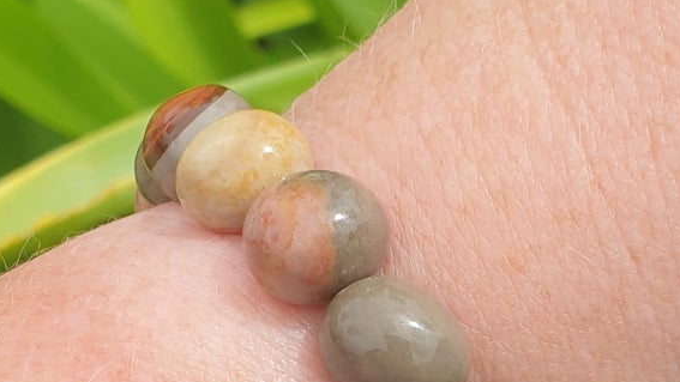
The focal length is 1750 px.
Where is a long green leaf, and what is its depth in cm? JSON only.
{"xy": [19, 213], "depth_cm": 20.8}
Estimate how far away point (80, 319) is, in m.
0.158
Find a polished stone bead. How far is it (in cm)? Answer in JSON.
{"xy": [316, 237], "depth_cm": 15.3}
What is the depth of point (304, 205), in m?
0.154
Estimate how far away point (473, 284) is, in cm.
16.3
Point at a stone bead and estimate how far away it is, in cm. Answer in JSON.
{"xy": [393, 347], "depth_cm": 15.0}
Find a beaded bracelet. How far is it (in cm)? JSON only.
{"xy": [389, 367], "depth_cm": 15.0}
